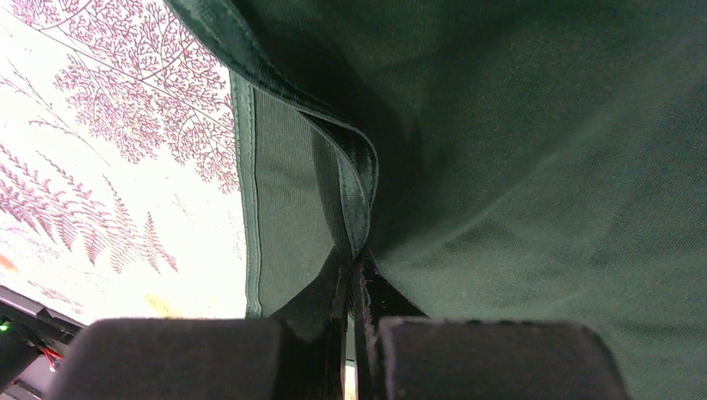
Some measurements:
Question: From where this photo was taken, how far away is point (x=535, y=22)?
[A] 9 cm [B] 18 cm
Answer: A

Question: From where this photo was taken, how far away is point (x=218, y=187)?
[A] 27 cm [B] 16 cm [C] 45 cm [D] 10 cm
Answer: B

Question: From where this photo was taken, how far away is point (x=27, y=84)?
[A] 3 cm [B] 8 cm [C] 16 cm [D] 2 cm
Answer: C

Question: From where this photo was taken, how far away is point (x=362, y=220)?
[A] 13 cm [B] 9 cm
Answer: A

